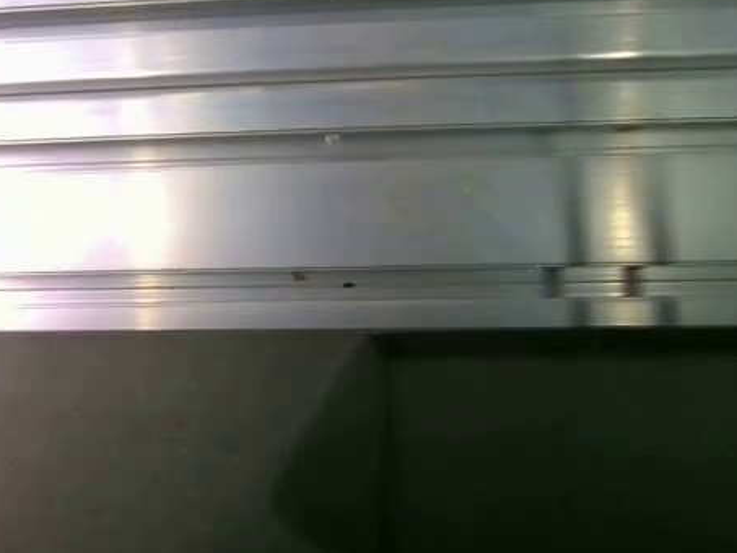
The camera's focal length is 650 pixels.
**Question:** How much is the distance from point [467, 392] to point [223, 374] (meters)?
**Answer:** That's roughly 0.084 m.

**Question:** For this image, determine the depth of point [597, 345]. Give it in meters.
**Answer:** Roughly 0.222 m from the viewpoint.

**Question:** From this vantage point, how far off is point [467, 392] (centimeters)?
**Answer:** 21.6 cm from the camera.

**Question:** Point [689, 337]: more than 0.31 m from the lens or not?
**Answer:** No.

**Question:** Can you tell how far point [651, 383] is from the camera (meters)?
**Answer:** About 0.216 m.

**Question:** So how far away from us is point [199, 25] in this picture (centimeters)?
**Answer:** 18.3 cm or so.

